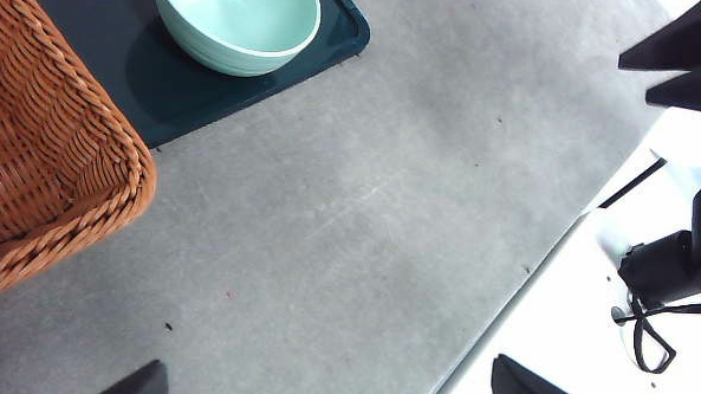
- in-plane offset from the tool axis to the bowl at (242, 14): Left: 2.9 in, up: 3.6 in
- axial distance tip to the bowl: 14.6 in
